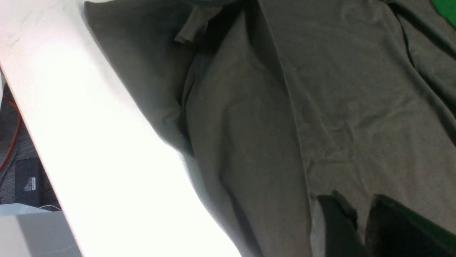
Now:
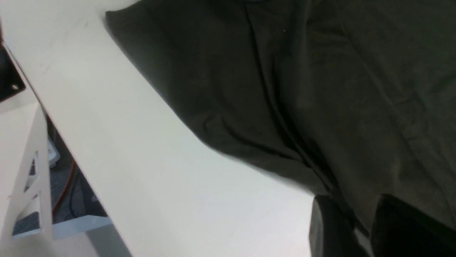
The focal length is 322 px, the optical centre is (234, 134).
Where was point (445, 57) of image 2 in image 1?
[374, 100]
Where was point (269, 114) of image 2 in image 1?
[223, 121]
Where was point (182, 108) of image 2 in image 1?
[144, 102]
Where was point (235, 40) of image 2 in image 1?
[203, 51]
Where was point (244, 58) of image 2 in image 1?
[208, 68]
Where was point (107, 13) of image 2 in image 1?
[85, 2]
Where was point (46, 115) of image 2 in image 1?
[5, 86]
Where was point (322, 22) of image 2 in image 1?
[280, 52]
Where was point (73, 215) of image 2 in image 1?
[0, 201]
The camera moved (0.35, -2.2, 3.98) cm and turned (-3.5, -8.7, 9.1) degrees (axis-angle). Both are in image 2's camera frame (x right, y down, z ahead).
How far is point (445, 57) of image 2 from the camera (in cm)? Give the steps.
Same point in image 1: (374, 100)
Lens distortion: small
Without the rotation = (374, 100) rotated by (3.5, 8.7, -9.1) degrees = (429, 48)
Shift in x = 429 - 445 = -16 px
Pixels from centre = 429 - 234 = 195 px
Depth = (focal length * move right - pixels from centre * move ahead) / shift = (322 * 0.35 - 195 * 3.98) / (-16) = (112.7 - 776.1) / (-16) = -663.4 / (-16) = 41.5 cm
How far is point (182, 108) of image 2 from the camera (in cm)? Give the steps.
Same point in image 1: (144, 102)
Lens distortion: small
Without the rotation = (144, 102) rotated by (3.5, 8.7, -9.1) degrees = (189, 94)
Shift in y = 94 - 108 = -14 px
Pixels from centre = 94 - 134 = -40 px
Depth = (focal length * move down - pixels from centre * move ahead) / shift = (322 * (-2.2) - (-40) * 3.98) / (-14) = (-708.4 - (-159.2)) / (-14) = -549.2 / (-14) = 39.2 cm
